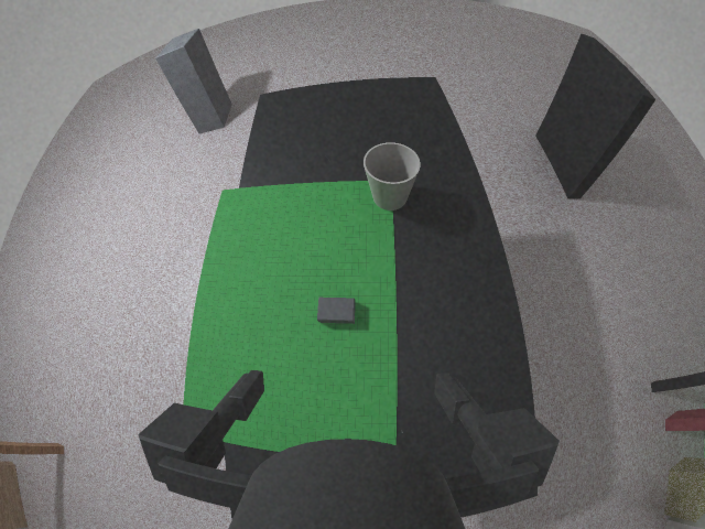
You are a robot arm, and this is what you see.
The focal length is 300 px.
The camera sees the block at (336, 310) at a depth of 43.6 centimeters.
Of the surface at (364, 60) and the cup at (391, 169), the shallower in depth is the cup at (391, 169).
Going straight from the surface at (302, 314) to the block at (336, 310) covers 6.2 centimeters.
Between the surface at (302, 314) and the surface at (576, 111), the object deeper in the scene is the surface at (576, 111).
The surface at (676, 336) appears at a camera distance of 100.5 centimeters.
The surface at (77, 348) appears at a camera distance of 127.1 centimeters.
